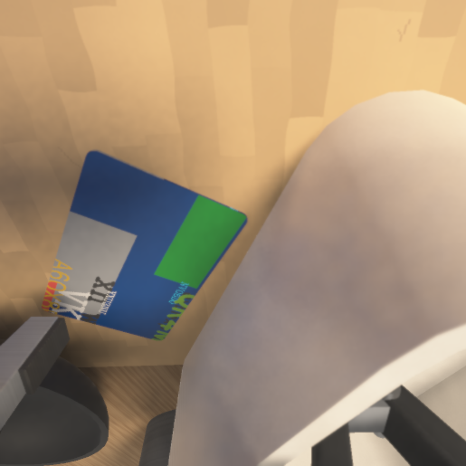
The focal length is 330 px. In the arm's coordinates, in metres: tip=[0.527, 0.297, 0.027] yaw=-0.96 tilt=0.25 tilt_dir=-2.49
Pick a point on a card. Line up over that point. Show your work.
Card: pixel (136, 248)
Where the gripper would land: (187, 275)
Gap right in the image ≈ -0.017 m
Gap up in the image ≈ 0.014 m
Image right, in the arm's axes = (cos(yaw), sin(yaw)) = (cos(-0.96), sin(-0.96)) = (0.574, -0.819)
Image up, in the arm's axes = (-sin(yaw), cos(yaw)) = (0.819, 0.574)
Move = gap right × image right + gap up × image up = -0.017 × (0.574, -0.819) + 0.014 × (0.819, 0.574) = (0.002, 0.022) m
Target = tip + move = (0.527, 0.297) + (0.002, 0.022) = (0.529, 0.319) m
Distance to move = √(0.002² + 0.022²) = 0.022 m
Lined up to begin with (within 0.02 m)? 0.022 ≥ 0.02, so no
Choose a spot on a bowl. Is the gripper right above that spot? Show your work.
Bowl: pixel (56, 421)
Where the gripper would land: (187, 275)
Gap right in the image ≈ -0.081 m
Gap up in the image ≈ -0.109 m
Image right, in the arm's axes = (cos(yaw), sin(yaw)) = (cos(-0.96), sin(-0.96)) = (0.574, -0.819)
Image up, in the arm's axes = (-sin(yaw), cos(yaw)) = (0.819, 0.574)
Move = gap right × image right + gap up × image up = -0.081 × (0.574, -0.819) + (-0.109) × (0.819, 0.574) = (-0.136, 0.004) m
Target = tip + move = (0.527, 0.297) + (-0.136, 0.004) = (0.391, 0.301) m
Distance to move = √((-0.136)² + 0.004²) = 0.136 m
Lined up (within 0.02 m)? 0.136 ≥ 0.02, so no
